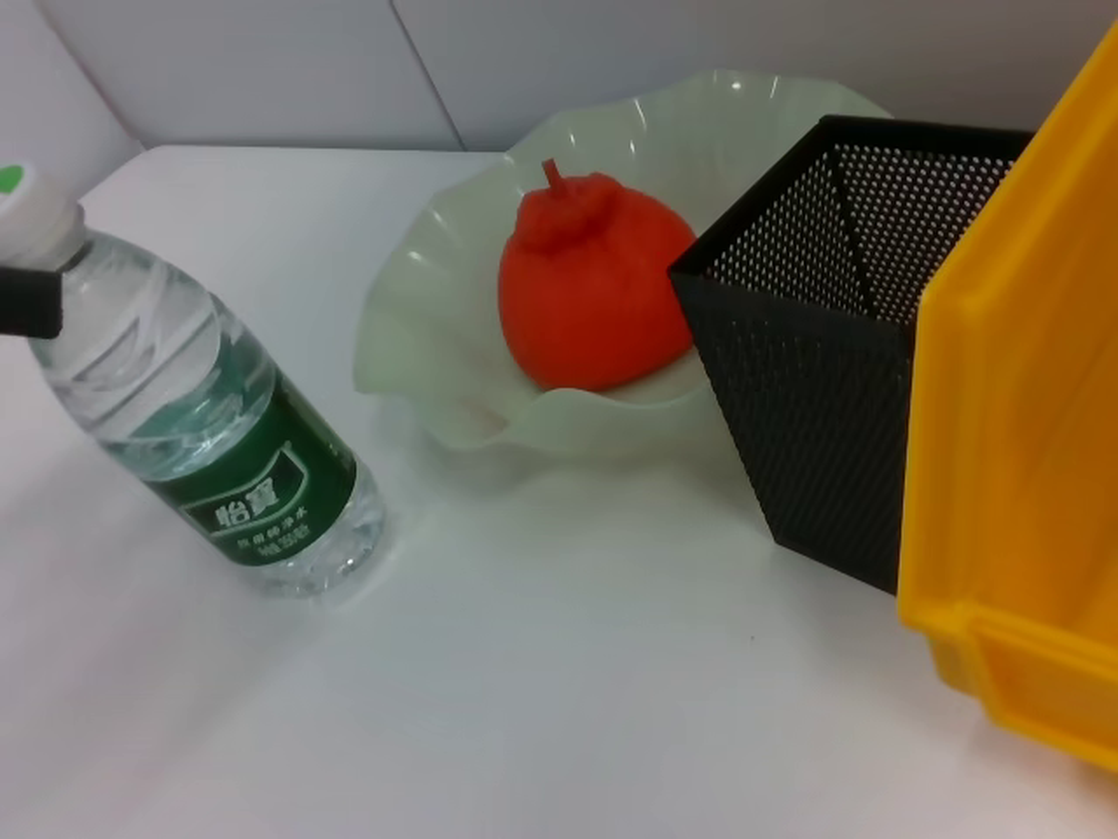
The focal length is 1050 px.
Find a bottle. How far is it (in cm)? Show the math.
Location: (152, 366)
Opposite edges: (103, 448), (232, 313)
Size in pixels = sqrt((232 - 103)^2 + (448 - 313)^2) = 187 px
Actual size ≈ 5.7 cm
Distance from the camera = focal length * actual size / size in pixels = 1050 * 5.7 / 187 = 32.0 cm
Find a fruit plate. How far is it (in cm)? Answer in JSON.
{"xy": [692, 144], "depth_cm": 46.9}
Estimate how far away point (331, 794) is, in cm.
32.9
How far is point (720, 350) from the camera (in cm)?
27.4
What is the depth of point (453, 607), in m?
0.368
